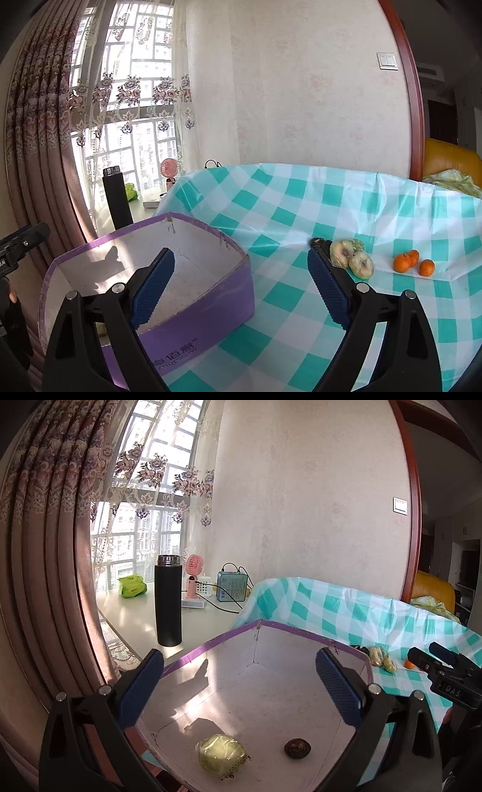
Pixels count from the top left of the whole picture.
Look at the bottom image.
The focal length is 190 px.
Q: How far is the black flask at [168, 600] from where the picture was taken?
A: ~40.0 cm
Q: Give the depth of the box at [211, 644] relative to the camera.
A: ~30.1 cm
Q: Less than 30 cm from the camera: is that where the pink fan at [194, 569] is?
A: nope
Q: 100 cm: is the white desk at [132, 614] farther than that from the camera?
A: nope
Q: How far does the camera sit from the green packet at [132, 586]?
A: ~72.6 cm
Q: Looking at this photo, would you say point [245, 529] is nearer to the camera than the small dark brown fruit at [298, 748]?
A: nope
